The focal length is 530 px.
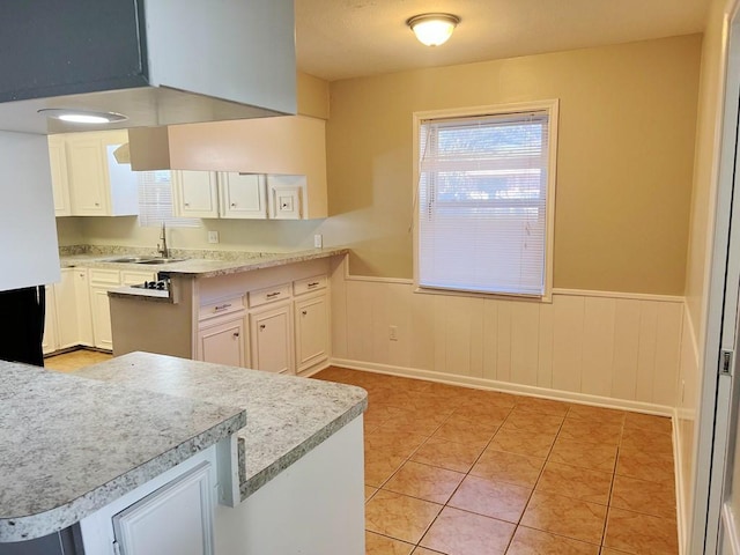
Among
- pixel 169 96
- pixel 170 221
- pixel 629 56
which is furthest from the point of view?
pixel 170 221

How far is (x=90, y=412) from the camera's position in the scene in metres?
0.94

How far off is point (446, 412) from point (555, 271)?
124 cm

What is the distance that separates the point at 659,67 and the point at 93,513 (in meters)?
3.72

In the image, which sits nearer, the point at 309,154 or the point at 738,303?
the point at 738,303

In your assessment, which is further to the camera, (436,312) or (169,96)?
(436,312)

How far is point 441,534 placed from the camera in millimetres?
2314

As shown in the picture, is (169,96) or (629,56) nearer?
(169,96)

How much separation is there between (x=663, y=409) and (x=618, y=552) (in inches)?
64.4

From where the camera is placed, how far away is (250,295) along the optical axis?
12.1 feet

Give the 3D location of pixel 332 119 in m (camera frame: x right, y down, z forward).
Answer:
(-0.31, -1.30, 4.39)

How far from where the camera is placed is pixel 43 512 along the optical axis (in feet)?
2.15

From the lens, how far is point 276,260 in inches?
148

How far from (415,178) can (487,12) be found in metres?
1.47

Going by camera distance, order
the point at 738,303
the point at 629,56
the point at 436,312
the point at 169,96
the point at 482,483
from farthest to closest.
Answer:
the point at 436,312 > the point at 629,56 > the point at 482,483 > the point at 738,303 > the point at 169,96

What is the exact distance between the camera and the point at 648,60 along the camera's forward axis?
330 centimetres

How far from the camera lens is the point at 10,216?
46.8 inches

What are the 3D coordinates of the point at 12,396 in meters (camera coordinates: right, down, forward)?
(-0.69, 0.23, 1.03)

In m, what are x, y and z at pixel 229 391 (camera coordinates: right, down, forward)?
(-0.40, 0.32, 1.50)

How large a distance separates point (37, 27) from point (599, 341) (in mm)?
3644

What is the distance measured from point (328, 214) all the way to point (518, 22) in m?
2.15

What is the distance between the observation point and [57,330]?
16.1ft

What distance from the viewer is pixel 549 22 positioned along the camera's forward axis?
2953 millimetres
